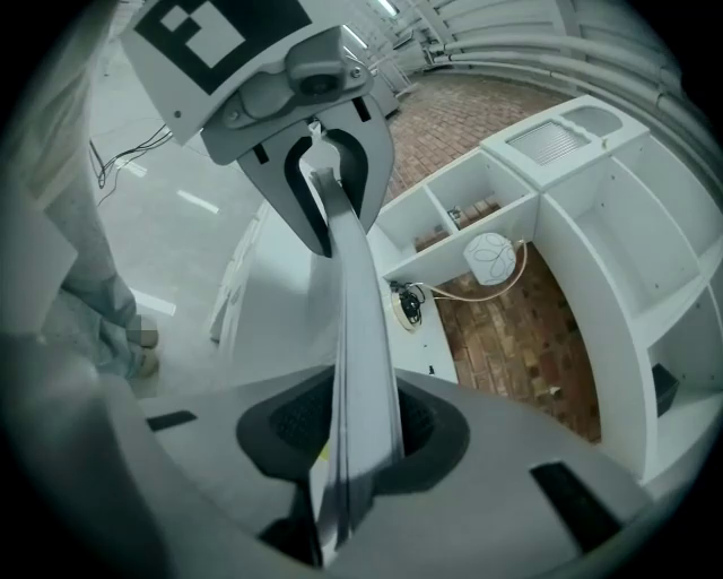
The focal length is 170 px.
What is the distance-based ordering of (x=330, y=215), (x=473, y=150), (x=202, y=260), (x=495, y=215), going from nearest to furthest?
1. (x=330, y=215)
2. (x=495, y=215)
3. (x=473, y=150)
4. (x=202, y=260)

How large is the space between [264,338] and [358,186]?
0.186 metres

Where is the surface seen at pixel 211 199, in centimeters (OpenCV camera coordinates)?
(-95.2, -54.5, 83.4)

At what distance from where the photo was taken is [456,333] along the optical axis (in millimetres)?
582

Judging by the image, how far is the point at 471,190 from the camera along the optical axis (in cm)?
54.5

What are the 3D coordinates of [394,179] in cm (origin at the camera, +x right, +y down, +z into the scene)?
(27.7, -80.1, 117.6)

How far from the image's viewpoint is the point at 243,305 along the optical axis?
0.179 meters

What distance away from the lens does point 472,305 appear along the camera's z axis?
1.889 ft

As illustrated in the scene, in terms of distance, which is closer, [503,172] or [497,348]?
[503,172]

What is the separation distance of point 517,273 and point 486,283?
0.298 metres

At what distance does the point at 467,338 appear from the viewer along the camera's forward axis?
55.0cm

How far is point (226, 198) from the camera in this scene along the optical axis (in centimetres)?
92.0

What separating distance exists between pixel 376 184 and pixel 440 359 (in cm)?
59.1

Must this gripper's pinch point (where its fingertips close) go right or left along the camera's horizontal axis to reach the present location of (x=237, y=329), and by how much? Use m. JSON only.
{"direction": "left", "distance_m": 0.128}

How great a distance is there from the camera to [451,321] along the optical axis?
2.003ft

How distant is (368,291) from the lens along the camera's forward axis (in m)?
0.085

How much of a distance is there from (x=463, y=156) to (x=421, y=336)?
2.151ft

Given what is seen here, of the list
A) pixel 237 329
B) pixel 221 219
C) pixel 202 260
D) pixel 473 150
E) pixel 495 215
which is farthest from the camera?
pixel 221 219

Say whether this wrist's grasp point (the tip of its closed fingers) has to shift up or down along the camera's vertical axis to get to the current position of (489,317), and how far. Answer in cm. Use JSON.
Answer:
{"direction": "down", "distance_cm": 6.8}

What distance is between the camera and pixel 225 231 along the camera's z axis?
86.2 cm

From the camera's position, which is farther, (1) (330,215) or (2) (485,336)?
(2) (485,336)

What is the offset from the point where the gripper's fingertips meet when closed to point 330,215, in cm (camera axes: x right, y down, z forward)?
(-1.3, -10.0, 0.6)

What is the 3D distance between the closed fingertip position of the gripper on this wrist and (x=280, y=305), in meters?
0.145

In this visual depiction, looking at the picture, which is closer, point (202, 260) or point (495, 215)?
point (495, 215)

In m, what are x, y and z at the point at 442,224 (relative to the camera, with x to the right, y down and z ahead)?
(0.369, -0.262, 0.688)

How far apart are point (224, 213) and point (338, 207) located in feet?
3.984

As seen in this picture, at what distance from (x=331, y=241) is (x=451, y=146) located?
136.6 cm
